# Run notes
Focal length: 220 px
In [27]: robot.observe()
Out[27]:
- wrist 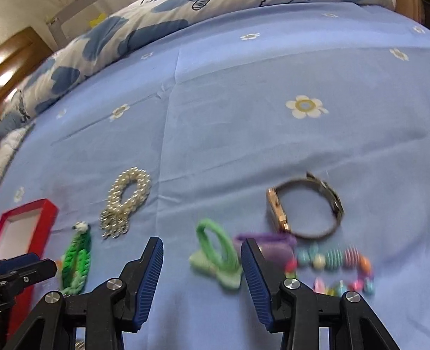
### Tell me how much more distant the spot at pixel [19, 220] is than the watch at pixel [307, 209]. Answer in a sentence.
Compared with the watch at pixel [307, 209], the spot at pixel [19, 220] is farther from the lens by 12.2 centimetres.

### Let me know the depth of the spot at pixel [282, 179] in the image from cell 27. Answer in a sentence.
The depth at the spot at pixel [282, 179] in the image from cell 27 is 19.2 centimetres.

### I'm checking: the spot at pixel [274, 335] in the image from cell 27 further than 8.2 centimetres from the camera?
yes

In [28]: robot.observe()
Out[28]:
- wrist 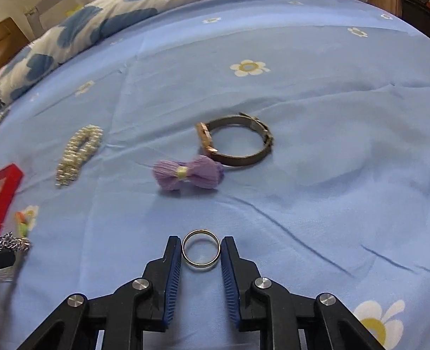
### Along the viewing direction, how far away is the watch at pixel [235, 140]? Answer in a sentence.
The depth of the watch at pixel [235, 140] is 18.9 centimetres.

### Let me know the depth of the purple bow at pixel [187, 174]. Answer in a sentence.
The z-distance from the camera to the purple bow at pixel [187, 174] is 14.9 centimetres.

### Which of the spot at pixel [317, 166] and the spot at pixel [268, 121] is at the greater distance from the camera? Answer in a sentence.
Checking the spot at pixel [317, 166] against the spot at pixel [268, 121], the farther from the camera turns out to be the spot at pixel [268, 121].

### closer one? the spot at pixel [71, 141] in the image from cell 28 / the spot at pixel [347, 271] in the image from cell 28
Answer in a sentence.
In the comparison between the spot at pixel [71, 141] in the image from cell 28 and the spot at pixel [347, 271] in the image from cell 28, the closer to the camera is the spot at pixel [347, 271] in the image from cell 28.

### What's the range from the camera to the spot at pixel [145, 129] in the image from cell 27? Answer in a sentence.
Measured from the camera, the spot at pixel [145, 129] in the image from cell 27 is 31.1 centimetres away.

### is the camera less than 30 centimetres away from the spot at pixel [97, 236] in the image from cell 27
yes

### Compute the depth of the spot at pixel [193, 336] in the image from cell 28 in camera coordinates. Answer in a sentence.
The spot at pixel [193, 336] in the image from cell 28 appears at a camera distance of 9.7 centimetres.

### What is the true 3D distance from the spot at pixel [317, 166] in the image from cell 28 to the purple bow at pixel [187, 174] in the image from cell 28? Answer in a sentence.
Measured point to point, the spot at pixel [317, 166] in the image from cell 28 and the purple bow at pixel [187, 174] in the image from cell 28 are 9.8 centimetres apart.

